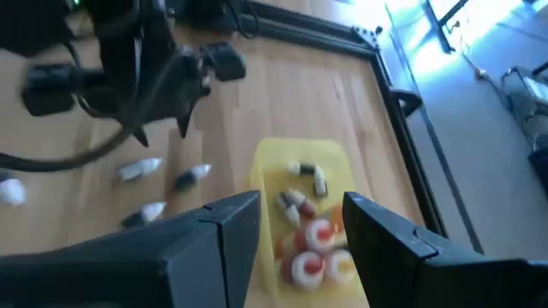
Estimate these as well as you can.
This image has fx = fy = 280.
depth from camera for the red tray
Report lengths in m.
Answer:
I can't answer that: there isn't a red tray in the photo.
How far from the camera would you say pixel [365, 59] is? Report lengths in m.
Answer:
It's about 0.607 meters away.
Find the yellow tray. Give the pixel, then the depth in m.
Answer:
[273, 168], 0.404 meters
